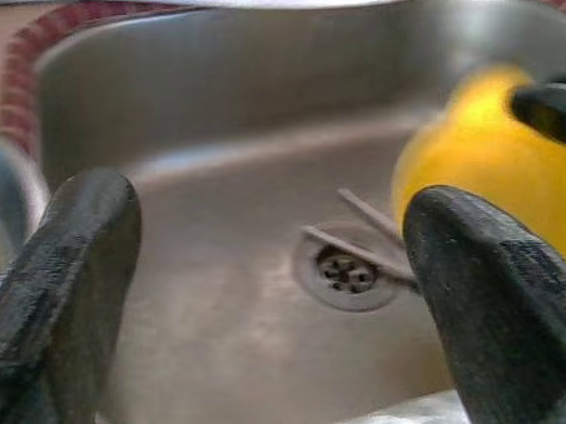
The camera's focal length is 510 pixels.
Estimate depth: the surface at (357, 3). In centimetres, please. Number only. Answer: 40.1
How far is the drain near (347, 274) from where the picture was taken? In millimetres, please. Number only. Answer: 403
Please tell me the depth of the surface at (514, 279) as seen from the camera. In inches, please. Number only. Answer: 2.9
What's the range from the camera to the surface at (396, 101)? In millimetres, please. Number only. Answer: 501
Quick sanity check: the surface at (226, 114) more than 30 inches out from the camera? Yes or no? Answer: No.
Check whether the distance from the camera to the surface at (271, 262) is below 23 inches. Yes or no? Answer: Yes.
